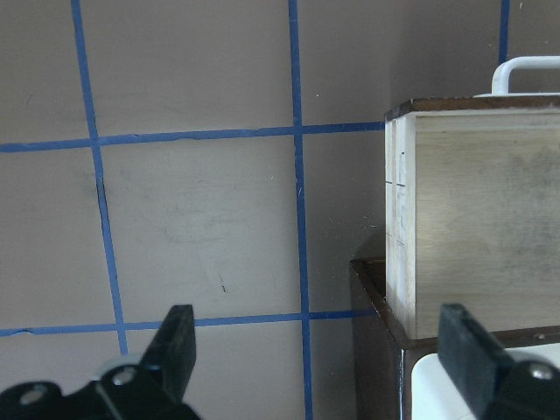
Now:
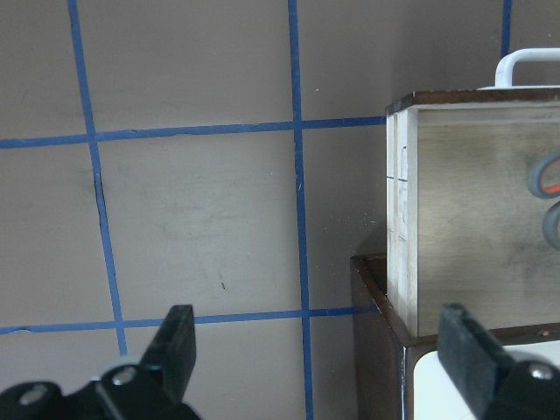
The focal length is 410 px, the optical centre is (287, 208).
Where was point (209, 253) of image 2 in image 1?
[210, 256]
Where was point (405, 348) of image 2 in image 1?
[403, 351]
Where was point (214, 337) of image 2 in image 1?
[215, 339]
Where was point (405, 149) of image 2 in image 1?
[403, 154]
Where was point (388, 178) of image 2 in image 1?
[387, 182]
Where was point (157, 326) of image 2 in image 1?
[157, 328]
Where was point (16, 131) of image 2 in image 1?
[19, 135]
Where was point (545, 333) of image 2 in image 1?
[541, 336]
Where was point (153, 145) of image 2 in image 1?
[155, 149]
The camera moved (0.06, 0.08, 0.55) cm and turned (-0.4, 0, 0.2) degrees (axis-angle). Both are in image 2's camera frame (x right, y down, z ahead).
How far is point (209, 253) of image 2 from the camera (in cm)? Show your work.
In image 1: (210, 256)
Lens distortion: small
With the camera's turn undone = (210, 256) rotated by (0.4, 0, -0.2) degrees = (210, 253)
Shift in x = 210 - 209 = 1 px, too small to triangulate
Estimated depth ≈ 49.9 cm
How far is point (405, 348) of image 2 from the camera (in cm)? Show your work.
In image 1: (403, 351)
Lens distortion: small
With the camera's turn undone = (403, 351) rotated by (0.4, 0, -0.2) degrees = (403, 347)
Shift in x = 403 - 405 = -2 px, too small to triangulate
Estimated depth ≈ 29.9 cm
